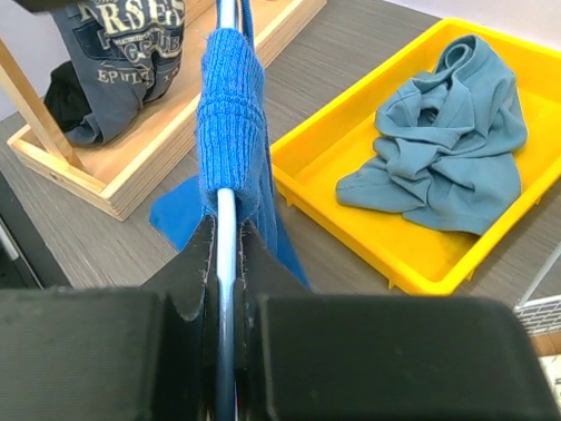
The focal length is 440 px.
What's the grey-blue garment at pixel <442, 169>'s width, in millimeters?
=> Around 164 mm.
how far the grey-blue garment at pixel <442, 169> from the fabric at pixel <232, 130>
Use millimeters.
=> Around 425 mm.
